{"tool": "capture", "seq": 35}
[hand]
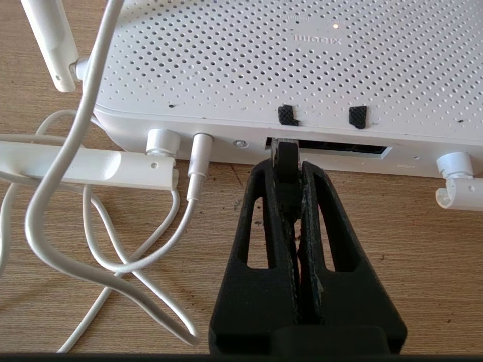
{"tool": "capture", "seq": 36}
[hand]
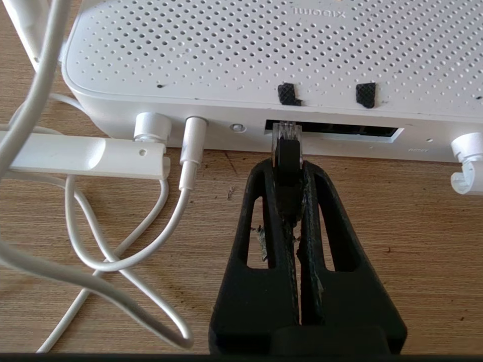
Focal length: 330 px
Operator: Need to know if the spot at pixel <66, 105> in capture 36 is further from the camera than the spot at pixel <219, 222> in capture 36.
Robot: yes
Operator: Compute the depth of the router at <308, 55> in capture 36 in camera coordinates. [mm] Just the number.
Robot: 125
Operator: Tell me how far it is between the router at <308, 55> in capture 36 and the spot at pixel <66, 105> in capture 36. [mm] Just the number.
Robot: 112
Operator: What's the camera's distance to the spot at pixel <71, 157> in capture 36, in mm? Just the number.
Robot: 118
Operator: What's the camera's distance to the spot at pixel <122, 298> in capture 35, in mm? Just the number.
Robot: 133
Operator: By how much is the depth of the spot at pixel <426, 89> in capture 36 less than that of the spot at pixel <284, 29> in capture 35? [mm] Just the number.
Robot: 27
